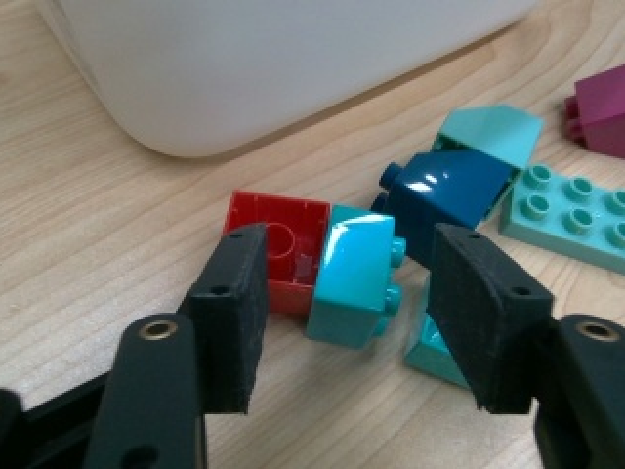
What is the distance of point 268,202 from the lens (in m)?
0.123

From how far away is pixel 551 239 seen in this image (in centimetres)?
15.8

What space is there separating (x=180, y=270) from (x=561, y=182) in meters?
0.150

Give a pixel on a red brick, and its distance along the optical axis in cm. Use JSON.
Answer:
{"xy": [278, 243], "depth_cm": 12.2}

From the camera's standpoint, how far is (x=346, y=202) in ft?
0.546

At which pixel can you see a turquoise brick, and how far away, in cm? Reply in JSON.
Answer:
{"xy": [350, 272], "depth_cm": 11.5}

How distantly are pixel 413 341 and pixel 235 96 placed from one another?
0.099 m

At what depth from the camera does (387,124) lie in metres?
0.192

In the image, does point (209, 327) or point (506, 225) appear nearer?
point (209, 327)

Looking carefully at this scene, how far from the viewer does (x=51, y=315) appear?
0.132 m

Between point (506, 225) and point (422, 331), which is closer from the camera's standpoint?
point (422, 331)

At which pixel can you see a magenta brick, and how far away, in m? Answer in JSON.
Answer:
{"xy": [622, 108], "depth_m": 0.177}

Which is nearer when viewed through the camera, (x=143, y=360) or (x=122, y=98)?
(x=143, y=360)

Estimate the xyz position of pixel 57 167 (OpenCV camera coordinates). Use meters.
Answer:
(-0.099, -0.026, 0.163)

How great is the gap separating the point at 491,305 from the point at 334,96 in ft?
0.414

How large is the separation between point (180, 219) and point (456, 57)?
0.167 metres

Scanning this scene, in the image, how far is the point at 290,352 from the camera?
0.436ft

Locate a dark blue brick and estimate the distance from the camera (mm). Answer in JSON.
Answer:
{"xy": [446, 192], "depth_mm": 132}

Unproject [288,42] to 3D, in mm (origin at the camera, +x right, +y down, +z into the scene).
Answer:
(-8, -63, 138)

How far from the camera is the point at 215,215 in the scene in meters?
0.158

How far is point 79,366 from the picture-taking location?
0.125 metres
